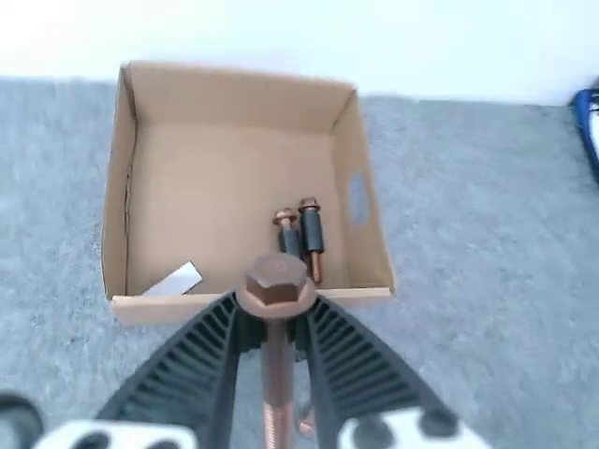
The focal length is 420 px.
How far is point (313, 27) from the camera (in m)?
0.38
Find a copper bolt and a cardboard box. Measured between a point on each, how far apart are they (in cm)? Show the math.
Copper bolt: at (277, 292), depth ≈ 10.5 cm
Cardboard box: at (217, 147), depth ≈ 39.0 cm
Difference in the image plane ≈ 11.2 cm
Depth difference = 39.0 - 10.5 = 28.5 cm
Total distance = √(difference in the image plane² + depth difference²) = √(11.2² + 28.5²) = 30.6 cm
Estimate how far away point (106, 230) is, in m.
0.27
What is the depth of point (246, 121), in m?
0.40
